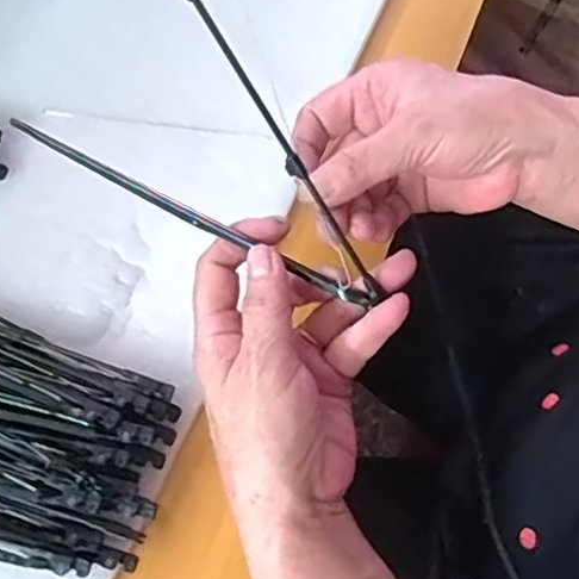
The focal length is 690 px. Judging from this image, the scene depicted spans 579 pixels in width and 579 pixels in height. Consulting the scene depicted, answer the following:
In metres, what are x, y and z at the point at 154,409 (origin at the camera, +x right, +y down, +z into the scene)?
(-0.069, 0.062, 0.360)

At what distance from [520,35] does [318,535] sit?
59.9 cm

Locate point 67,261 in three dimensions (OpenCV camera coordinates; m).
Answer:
(-0.126, -0.015, 0.406)

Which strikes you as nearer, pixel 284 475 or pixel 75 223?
pixel 284 475

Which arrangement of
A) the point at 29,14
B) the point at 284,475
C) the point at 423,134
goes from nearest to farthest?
the point at 284,475 < the point at 423,134 < the point at 29,14

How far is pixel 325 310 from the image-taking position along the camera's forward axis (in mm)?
350

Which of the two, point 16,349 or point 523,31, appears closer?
point 16,349

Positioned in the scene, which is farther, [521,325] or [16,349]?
[521,325]

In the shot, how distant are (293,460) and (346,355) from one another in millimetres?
62

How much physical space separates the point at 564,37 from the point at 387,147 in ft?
1.536

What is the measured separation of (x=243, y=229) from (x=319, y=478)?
123 millimetres

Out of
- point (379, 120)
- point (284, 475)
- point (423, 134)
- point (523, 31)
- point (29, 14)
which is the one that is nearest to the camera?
point (284, 475)

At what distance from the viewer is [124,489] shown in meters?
0.341

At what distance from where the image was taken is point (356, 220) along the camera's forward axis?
34.0cm

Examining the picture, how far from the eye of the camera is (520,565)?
0.341m

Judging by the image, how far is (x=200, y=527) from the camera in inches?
14.16

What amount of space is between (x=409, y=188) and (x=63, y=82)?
0.227 metres

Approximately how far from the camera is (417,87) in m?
0.343

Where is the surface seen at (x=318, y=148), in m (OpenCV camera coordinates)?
(0.016, -0.072, 0.360)

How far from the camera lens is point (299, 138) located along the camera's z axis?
36.0 cm

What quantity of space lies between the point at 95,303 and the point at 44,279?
0.033 meters

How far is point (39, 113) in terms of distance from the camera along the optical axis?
0.440 metres

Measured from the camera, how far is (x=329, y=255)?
340mm
